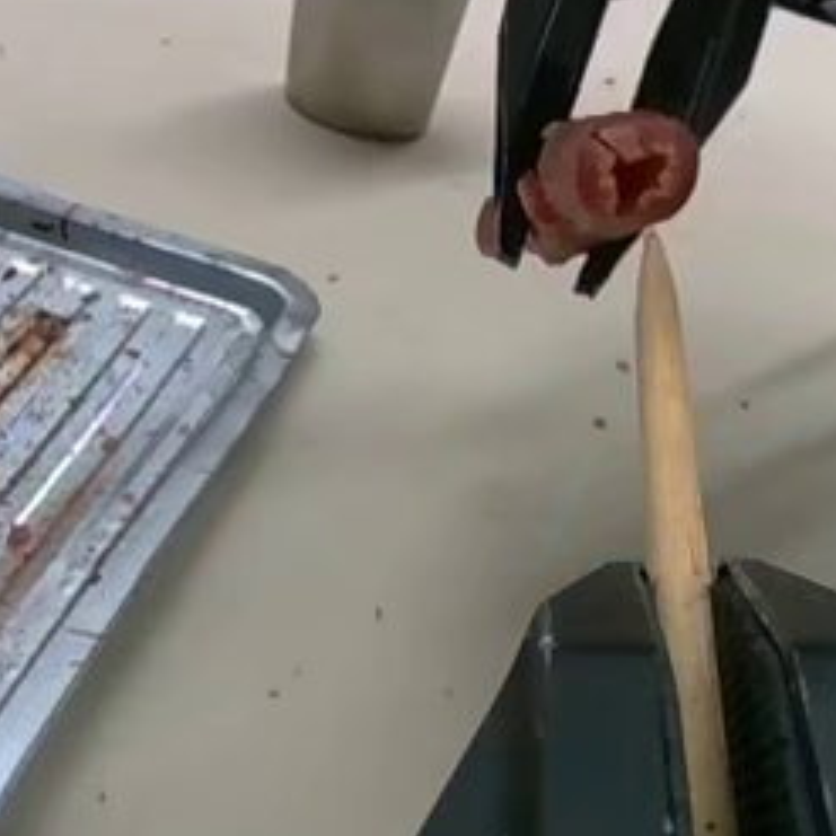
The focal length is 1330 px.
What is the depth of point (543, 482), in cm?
29.5
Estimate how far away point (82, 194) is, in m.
0.338
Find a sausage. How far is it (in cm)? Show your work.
Position in the image: (614, 174)
Endpoints: (585, 120), (629, 234)
Apparent size = √((629 − 585)² + (234 − 120)²) = 122 px
Real size ≈ 1.6 cm
Distance = focal length × real size ÷ apparent size = 1330 × 1.6 ÷ 122 = 17.4 cm
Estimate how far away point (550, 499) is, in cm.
29.1
